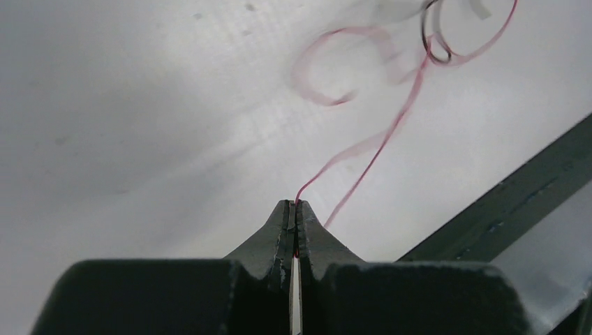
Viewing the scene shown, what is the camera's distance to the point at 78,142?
0.550 ft

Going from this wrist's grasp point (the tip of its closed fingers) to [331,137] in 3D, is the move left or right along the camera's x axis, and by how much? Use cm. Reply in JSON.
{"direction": "right", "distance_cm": 2.9}

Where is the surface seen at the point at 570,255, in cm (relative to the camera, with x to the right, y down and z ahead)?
(50.2, 16.1, 54.1)

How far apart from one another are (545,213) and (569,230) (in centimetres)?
11.9

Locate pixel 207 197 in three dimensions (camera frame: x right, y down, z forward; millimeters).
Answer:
(-62, 21, 211)

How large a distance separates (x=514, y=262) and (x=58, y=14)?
58.6cm

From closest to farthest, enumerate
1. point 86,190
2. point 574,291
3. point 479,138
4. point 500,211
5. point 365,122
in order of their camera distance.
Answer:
1. point 86,190
2. point 365,122
3. point 479,138
4. point 500,211
5. point 574,291

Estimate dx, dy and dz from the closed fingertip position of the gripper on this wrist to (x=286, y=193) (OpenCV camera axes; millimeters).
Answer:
(-6, 2, 86)

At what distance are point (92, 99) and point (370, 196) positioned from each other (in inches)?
8.50

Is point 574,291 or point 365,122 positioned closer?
point 365,122

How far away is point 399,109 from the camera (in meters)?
0.245

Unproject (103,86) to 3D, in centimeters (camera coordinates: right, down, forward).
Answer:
(-10.3, -4.3, 16.2)

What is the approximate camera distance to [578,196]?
0.451 m

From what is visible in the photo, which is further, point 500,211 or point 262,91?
point 500,211

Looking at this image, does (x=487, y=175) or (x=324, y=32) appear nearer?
(x=324, y=32)

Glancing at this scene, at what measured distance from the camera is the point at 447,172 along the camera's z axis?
0.986 ft

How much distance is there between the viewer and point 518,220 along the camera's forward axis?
0.402 meters

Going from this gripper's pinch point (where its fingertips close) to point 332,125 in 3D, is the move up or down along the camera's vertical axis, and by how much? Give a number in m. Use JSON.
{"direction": "up", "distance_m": 0.050}

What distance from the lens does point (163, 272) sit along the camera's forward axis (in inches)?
1.26

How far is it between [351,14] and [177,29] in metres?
0.109

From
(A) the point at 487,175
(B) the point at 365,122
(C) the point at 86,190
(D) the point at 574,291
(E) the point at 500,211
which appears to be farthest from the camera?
(D) the point at 574,291

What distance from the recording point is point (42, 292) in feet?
0.635

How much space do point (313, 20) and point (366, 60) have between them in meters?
0.049

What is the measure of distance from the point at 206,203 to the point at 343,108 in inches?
4.71

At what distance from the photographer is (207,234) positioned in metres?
0.223

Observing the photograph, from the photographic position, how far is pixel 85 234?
0.189 metres

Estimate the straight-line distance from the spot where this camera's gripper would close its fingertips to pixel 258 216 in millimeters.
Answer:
91
